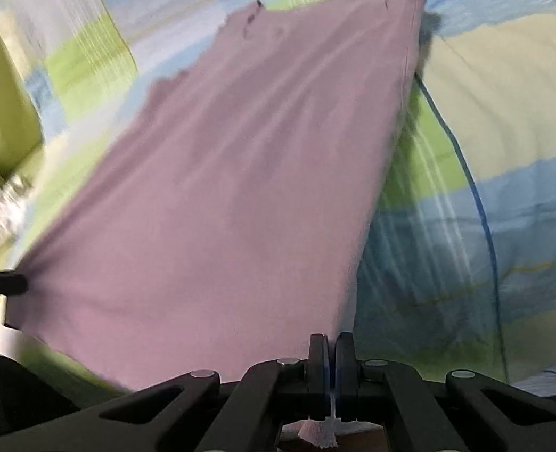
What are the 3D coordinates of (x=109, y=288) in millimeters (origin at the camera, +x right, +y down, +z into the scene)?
(-135, 47, 290)

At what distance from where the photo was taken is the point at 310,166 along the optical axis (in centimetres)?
24.8

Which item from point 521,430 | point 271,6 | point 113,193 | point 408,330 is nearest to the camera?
point 521,430

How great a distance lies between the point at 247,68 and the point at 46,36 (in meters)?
0.477

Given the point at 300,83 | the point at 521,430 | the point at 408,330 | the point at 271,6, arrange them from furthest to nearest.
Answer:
the point at 271,6 > the point at 300,83 > the point at 408,330 > the point at 521,430

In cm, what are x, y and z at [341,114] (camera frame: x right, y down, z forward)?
(4.1, -7.6, 25.8)

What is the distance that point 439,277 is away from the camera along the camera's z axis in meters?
0.216

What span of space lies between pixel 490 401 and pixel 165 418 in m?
0.065

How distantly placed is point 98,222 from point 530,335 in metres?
0.382

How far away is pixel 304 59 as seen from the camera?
32.6 cm

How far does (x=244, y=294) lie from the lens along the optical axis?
222 millimetres

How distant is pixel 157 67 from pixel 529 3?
1.672 ft

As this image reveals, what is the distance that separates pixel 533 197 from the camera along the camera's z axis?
0.598ft

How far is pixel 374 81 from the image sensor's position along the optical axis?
0.257 m

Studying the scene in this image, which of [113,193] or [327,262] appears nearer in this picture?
[327,262]

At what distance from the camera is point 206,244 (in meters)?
0.259

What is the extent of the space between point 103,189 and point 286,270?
24.2 cm

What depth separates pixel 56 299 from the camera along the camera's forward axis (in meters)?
0.318

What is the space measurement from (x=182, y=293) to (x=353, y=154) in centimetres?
14.1

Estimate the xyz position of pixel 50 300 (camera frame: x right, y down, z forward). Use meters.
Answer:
(-0.216, 0.065, 0.321)

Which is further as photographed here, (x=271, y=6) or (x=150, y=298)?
(x=271, y=6)

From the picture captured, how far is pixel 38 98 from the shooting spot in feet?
2.085

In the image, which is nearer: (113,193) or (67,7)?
(113,193)
